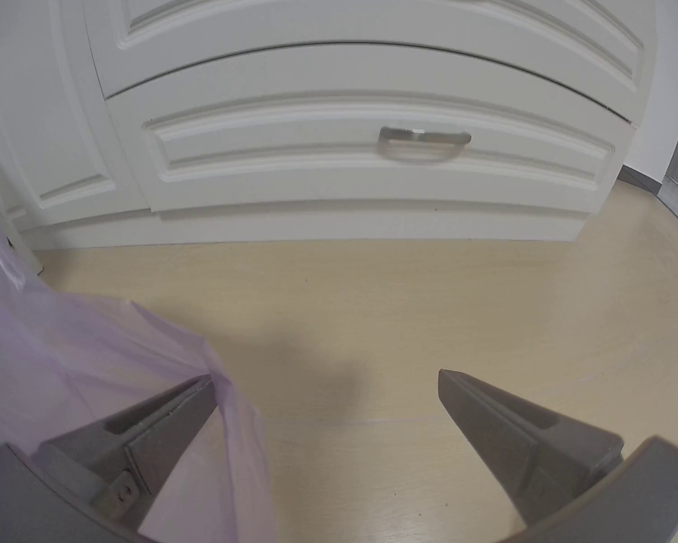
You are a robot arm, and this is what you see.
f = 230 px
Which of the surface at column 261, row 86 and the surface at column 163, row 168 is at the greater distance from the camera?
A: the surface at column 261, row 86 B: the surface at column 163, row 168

B

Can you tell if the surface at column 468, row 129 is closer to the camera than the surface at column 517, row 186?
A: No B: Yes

B

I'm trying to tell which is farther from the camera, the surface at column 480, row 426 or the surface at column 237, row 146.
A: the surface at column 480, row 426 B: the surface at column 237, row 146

B

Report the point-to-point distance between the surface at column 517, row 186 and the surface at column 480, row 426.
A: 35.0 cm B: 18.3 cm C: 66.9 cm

A

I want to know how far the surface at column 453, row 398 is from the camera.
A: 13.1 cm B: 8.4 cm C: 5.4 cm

B

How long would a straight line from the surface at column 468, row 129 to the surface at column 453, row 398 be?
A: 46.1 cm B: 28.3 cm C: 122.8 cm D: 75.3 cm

B

